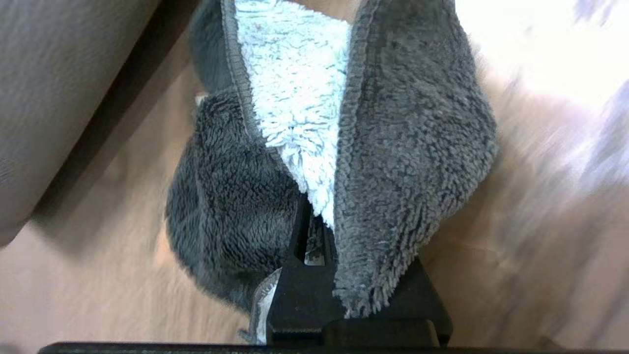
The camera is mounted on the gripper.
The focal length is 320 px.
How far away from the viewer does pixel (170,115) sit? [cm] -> 17.9 centimetres
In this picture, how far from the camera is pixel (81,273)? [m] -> 0.254 metres
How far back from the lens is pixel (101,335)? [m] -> 0.254 metres
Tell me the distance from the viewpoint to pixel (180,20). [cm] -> 16.2 centimetres
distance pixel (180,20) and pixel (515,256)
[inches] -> 7.4 inches
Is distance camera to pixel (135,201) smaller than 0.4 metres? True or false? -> true
